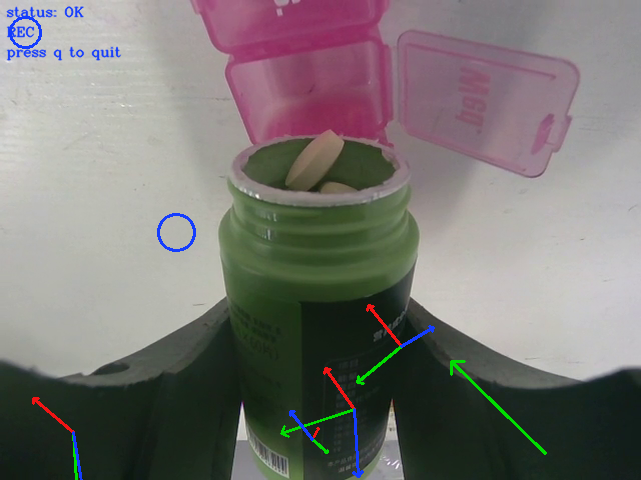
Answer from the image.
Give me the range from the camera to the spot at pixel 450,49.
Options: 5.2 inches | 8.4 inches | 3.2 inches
3.2 inches
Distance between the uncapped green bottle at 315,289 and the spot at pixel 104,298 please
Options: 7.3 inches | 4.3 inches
7.3 inches
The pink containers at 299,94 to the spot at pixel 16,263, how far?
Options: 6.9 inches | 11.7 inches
6.9 inches
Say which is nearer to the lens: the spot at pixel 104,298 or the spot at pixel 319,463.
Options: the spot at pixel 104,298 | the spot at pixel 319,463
the spot at pixel 319,463
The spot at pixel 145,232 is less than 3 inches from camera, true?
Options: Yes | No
No
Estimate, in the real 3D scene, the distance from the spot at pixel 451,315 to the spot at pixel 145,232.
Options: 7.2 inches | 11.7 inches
7.2 inches
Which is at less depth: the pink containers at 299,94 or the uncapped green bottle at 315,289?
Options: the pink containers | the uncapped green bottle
the uncapped green bottle
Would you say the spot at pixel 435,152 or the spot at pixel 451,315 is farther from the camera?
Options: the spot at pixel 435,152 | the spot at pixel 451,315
the spot at pixel 451,315
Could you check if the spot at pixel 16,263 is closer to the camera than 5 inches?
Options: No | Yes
No
